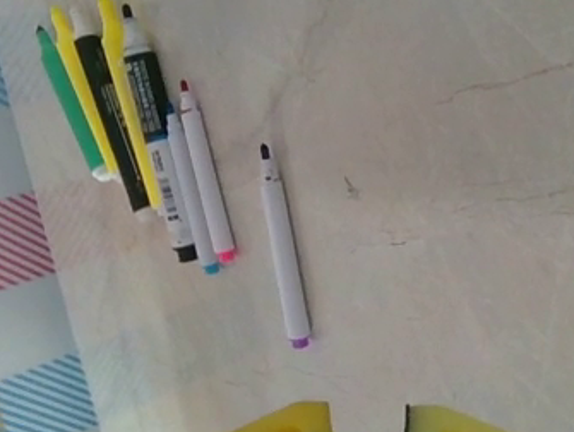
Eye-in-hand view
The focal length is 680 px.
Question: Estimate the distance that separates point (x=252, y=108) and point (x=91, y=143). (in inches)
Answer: 7.0 in

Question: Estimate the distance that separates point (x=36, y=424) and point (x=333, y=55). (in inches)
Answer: 24.5 in

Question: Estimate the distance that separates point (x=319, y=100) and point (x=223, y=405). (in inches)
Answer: 9.1 in

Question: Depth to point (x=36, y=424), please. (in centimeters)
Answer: 72.2 cm

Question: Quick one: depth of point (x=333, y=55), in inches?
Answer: 9.0 in

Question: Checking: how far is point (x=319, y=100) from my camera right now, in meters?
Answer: 0.241 m

